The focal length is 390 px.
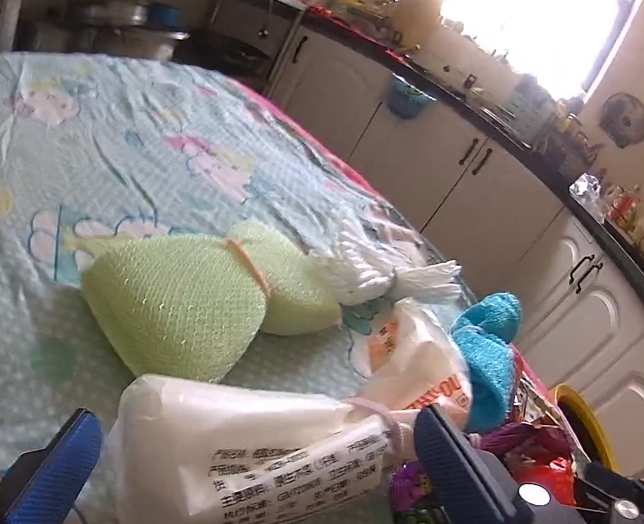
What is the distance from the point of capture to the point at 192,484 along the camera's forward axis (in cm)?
7.5

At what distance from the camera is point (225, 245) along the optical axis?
192 millimetres

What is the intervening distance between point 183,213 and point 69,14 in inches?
34.00

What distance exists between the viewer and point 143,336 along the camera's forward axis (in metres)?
0.138

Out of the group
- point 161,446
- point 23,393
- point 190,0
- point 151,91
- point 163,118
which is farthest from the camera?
point 190,0

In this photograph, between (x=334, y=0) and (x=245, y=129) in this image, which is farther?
(x=334, y=0)

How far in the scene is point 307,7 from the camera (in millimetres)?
1291

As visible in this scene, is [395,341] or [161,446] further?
[395,341]

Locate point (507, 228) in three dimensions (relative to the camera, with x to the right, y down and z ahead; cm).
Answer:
(77.2, -15.3, 147.8)

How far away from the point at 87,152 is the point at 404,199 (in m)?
1.430

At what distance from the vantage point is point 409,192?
5.087 feet

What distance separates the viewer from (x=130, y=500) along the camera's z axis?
72 mm

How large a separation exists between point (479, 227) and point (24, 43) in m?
1.645

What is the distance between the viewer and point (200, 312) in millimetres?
154

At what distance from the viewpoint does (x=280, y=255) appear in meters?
0.209

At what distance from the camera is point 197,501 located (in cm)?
7.4

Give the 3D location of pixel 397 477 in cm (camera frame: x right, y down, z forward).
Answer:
(4.4, 10.9, 17.8)

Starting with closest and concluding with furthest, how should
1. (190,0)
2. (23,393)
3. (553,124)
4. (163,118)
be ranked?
(23,393), (163,118), (190,0), (553,124)

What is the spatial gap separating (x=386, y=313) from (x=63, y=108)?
13.24 inches

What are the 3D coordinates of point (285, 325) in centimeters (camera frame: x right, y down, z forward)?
(-1.9, 3.3, 19.8)

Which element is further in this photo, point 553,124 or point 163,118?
point 553,124

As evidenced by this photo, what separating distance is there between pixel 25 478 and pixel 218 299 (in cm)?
11.5

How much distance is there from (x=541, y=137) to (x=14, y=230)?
2107mm
